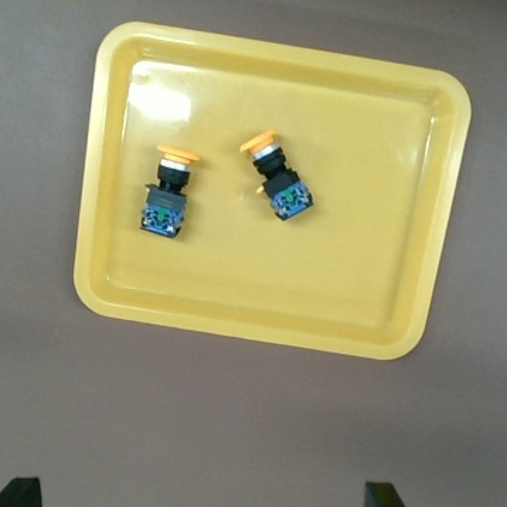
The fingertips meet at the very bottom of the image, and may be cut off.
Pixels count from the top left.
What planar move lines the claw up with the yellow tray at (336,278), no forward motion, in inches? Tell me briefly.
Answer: Translate 4.1 inches to the right and 1.2 inches up.
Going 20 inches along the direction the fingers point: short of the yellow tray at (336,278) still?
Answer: no
